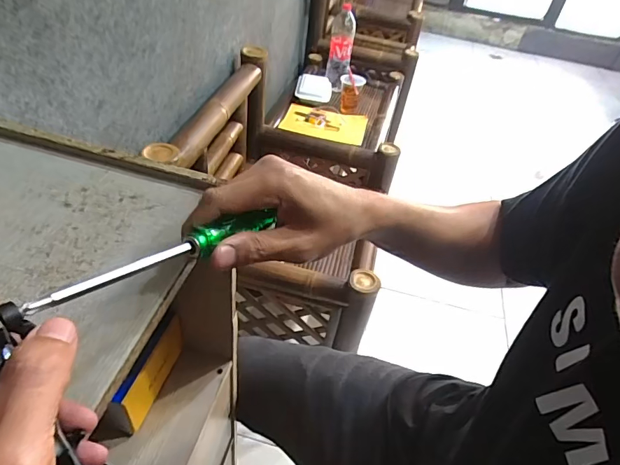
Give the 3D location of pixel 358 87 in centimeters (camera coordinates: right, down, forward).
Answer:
(17.6, -52.6, 152.6)

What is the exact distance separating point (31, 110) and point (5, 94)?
0.042 metres

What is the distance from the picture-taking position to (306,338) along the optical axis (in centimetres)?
103.7

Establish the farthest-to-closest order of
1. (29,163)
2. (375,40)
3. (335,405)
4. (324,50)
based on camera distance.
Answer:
(375,40) → (324,50) → (335,405) → (29,163)

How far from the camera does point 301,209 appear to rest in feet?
0.968

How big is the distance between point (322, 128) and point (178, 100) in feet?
2.138

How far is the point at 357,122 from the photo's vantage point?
154.4cm

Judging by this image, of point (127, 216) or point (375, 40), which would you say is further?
point (375, 40)

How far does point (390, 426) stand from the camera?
50.0 cm

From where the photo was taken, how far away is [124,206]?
334mm

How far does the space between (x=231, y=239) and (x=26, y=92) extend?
0.449m

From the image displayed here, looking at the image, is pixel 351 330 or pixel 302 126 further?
pixel 302 126

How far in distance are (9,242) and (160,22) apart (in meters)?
0.636

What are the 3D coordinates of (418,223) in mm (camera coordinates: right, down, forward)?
(98, -9, 380)

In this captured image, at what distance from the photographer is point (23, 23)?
0.510 meters

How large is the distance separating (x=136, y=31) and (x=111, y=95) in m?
0.123

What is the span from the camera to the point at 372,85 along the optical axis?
174.2 cm

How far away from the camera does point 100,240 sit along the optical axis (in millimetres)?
305

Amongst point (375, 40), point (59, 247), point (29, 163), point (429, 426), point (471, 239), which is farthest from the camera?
point (375, 40)

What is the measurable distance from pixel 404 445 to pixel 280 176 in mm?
340

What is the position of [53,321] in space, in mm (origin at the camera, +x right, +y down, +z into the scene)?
(-117, 41, 192)

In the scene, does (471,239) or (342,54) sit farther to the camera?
(342,54)

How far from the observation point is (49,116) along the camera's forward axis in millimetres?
583
